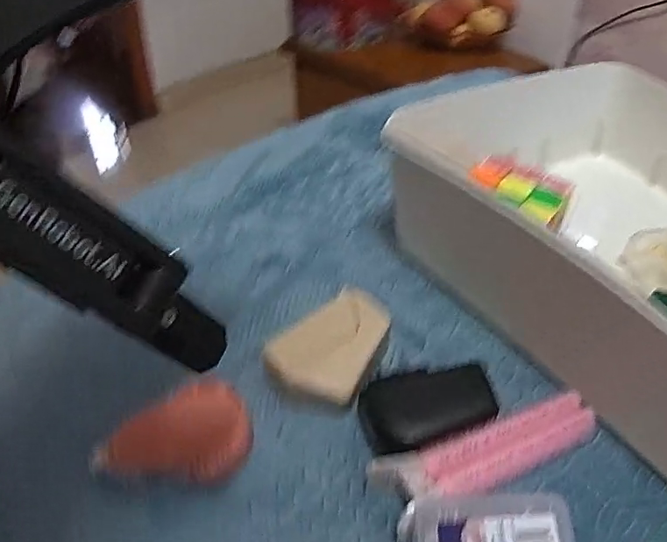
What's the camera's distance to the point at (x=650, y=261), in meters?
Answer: 0.291 m
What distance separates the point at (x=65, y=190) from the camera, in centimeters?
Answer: 10.3 cm
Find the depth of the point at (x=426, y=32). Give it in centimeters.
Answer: 111.0 cm
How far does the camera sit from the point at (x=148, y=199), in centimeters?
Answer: 40.2 cm
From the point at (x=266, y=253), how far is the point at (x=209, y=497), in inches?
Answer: 6.3 in
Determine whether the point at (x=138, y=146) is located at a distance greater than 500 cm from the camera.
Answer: no
